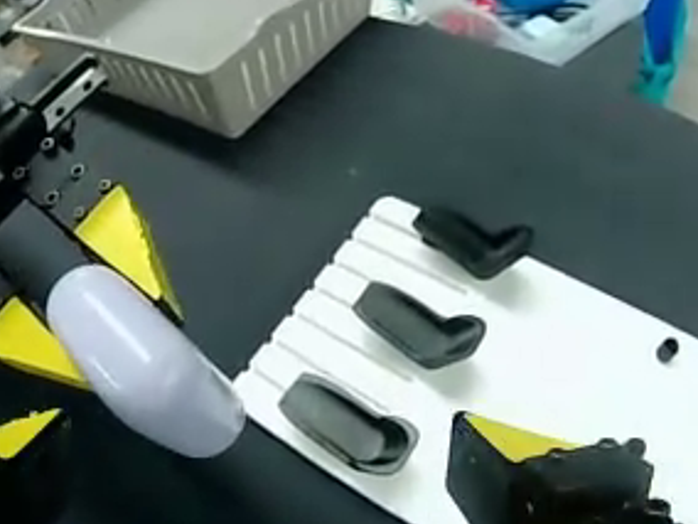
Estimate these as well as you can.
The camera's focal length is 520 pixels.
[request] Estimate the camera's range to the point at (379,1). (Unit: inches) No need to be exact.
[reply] 32
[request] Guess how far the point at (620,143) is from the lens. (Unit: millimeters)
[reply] 347
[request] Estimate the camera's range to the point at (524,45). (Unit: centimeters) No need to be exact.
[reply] 52
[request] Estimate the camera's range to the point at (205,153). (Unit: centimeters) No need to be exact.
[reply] 39
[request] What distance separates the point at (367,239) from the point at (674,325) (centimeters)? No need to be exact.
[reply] 20
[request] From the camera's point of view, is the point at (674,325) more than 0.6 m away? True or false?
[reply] false
